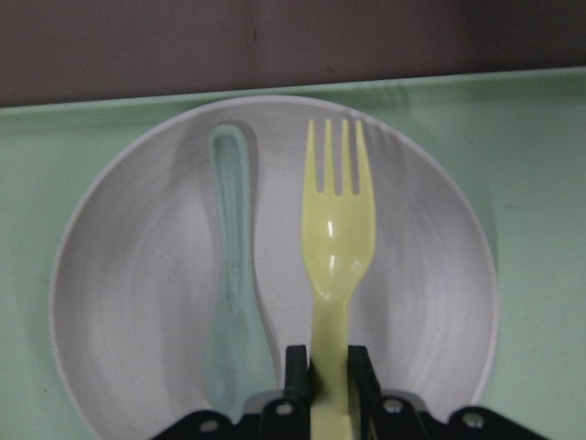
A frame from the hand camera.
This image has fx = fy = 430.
What's the z-distance of the spot at (478, 244) from the camera? No need to be exact. Its depth is about 0.18 metres.
Locate a plate with one point. (137, 303)
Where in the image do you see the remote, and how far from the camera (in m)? The camera can't see the remote from here.
Identify the one closer to the camera: the spot at (126, 346) or the spot at (66, 235). The spot at (66, 235), by the look of it.
Quick one: the spot at (191, 102) nearer the lens than the fork near (336, 238)? True or false? False
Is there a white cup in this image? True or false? False
